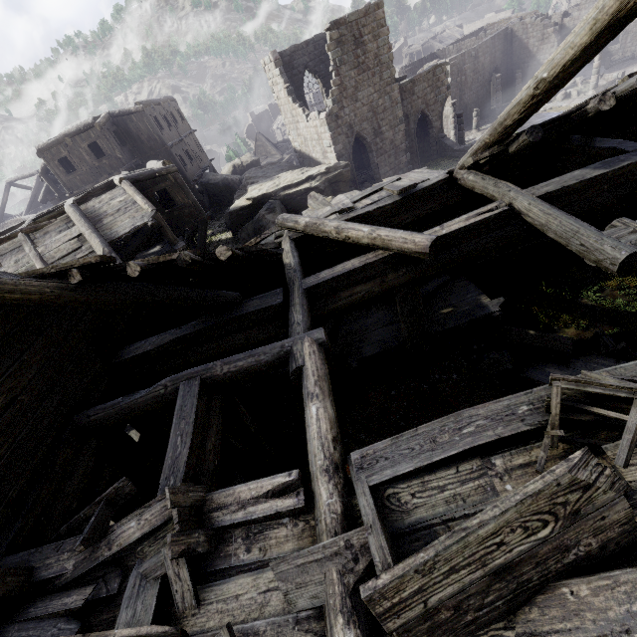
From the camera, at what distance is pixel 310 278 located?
659 centimetres

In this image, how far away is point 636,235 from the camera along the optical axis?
431cm

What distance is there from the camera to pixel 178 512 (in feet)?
10.4

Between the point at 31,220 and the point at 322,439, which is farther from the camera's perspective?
the point at 31,220

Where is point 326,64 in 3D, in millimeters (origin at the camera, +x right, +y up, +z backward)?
(631, 18975, -23766)

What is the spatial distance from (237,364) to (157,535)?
7.92 ft

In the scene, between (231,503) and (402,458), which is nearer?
(402,458)

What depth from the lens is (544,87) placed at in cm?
461

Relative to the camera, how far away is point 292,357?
4859 millimetres

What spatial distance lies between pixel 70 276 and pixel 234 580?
179 inches

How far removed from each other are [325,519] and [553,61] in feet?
20.7

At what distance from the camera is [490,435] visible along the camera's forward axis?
3.04m

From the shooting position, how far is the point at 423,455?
3119 millimetres

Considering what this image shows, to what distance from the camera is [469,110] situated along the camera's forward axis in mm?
35344

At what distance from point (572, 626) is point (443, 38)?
95.7 m

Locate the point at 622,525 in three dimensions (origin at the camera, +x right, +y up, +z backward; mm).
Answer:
(2045, -1389, -2143)

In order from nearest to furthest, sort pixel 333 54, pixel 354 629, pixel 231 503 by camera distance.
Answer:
pixel 354 629 < pixel 231 503 < pixel 333 54

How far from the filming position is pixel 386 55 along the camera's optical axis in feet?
65.9

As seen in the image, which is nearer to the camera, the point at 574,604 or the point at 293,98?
the point at 574,604

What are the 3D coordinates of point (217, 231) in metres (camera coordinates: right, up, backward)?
(-7.50, 6.47, -23.66)

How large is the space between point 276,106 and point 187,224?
73046mm

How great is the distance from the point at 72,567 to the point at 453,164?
28.1m

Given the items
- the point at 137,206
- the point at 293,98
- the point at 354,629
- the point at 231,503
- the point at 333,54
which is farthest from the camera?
the point at 293,98
